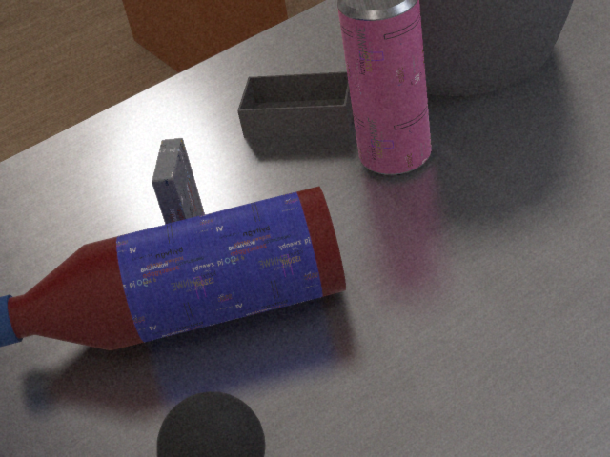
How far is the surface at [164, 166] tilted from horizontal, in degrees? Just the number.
0
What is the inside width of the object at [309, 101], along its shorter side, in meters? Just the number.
0.04
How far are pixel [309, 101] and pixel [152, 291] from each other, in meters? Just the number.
0.27
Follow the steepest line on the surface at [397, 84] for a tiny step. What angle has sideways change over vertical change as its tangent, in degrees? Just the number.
0
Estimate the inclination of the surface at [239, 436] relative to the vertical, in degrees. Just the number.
40
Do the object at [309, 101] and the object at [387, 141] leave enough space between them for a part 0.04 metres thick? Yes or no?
No
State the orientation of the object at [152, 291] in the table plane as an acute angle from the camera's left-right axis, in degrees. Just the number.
12
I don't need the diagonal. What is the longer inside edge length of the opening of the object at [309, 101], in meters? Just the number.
0.08
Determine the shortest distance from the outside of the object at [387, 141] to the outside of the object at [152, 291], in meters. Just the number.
0.08
